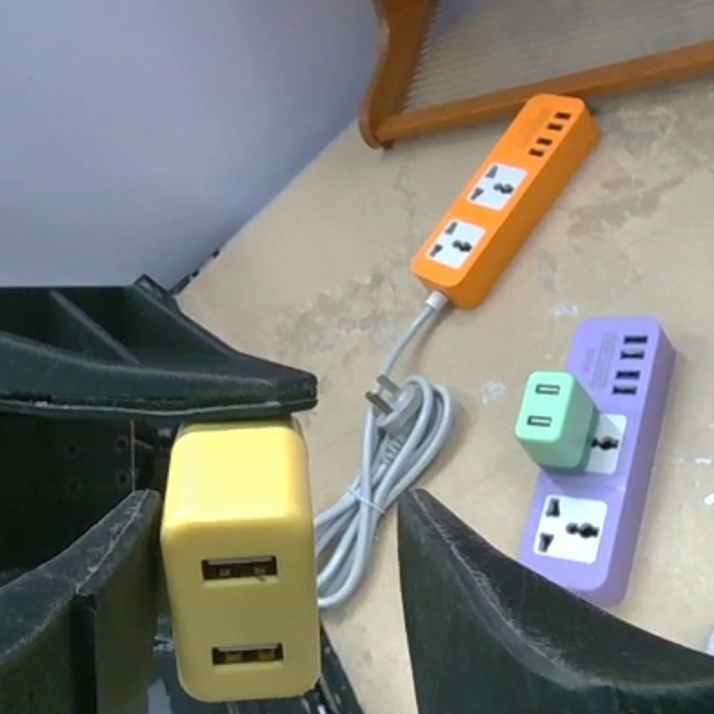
Figure out whether the yellow plug at [238, 540] or the purple power strip at [587, 504] is nearer the camera. The yellow plug
Measure the width of the yellow plug at [238, 540] from the image. No need to be exact. 1 in
What's the end-to-end length of the yellow plug at [238, 540]? No need to be exact. 2 in
Give me a length estimate for the orange power strip at [496, 213]. No need to be exact. 6 in
In the real world, how wide is the orange power strip at [496, 213]? No need to be exact. 2 in
I'd like the distance from the camera to the orange power strip at [496, 213]. No need to be exact. 21 in
